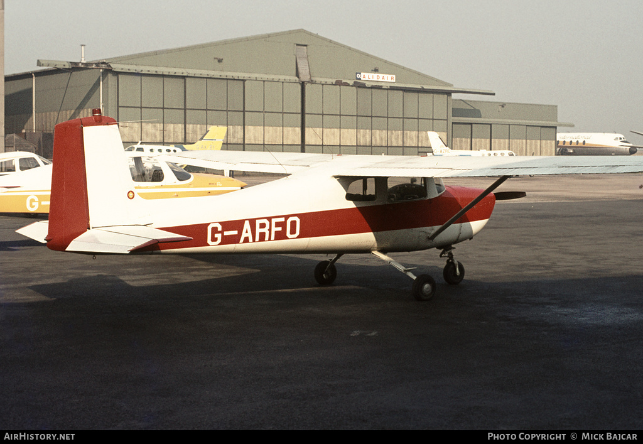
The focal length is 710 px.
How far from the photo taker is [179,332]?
28.8 feet

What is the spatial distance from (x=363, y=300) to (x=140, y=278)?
4480mm

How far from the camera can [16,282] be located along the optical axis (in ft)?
40.6

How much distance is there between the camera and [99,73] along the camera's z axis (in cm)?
6569

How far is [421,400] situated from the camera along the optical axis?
6.21 meters

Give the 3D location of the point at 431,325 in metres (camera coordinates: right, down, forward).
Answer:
(1.42, 1.35, 9.23)

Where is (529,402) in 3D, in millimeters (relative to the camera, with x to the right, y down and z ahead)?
(1810, 1572, 6188)

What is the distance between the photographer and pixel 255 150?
74062 mm

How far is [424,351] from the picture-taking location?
794 cm

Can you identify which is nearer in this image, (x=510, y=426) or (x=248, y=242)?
(x=510, y=426)

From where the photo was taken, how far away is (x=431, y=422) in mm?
5656

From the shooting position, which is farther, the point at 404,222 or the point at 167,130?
the point at 167,130

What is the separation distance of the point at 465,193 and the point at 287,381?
6345 mm

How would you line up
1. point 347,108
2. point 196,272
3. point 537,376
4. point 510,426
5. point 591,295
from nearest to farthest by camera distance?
point 510,426 → point 537,376 → point 591,295 → point 196,272 → point 347,108

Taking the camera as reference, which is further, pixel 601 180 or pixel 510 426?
pixel 601 180

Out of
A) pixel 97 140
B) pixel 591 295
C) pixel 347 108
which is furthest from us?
pixel 347 108

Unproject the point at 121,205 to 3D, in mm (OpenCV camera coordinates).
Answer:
(-2614, -213, 9273)

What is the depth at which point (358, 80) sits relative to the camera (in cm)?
7788

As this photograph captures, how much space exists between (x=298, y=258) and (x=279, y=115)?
197 feet

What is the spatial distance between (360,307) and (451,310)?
1322 millimetres

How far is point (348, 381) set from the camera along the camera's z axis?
268 inches

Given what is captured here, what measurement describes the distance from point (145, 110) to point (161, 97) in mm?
2231

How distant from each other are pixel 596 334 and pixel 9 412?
260 inches
